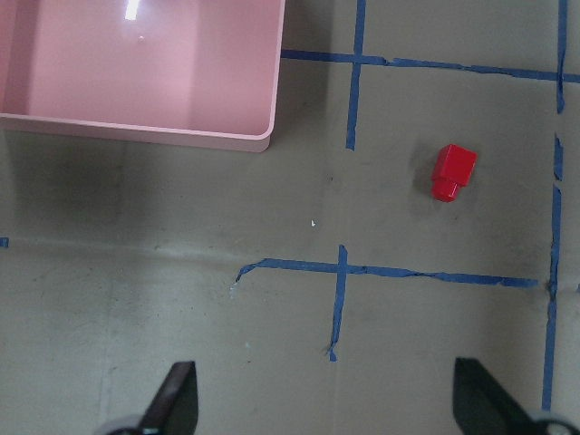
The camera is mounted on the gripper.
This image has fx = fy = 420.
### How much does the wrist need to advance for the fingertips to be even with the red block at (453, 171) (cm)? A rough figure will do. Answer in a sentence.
I'd say 29 cm.

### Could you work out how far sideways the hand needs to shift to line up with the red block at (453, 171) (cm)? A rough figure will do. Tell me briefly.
Estimate: 16 cm to the right.

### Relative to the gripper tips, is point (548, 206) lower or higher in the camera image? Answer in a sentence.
In the camera image, point (548, 206) appears higher than the gripper tips.

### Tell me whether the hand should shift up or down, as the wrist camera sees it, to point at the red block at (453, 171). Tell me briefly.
Should be up.

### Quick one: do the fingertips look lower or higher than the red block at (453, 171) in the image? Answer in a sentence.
In the image, the fingertips appear lower than the red block at (453, 171).

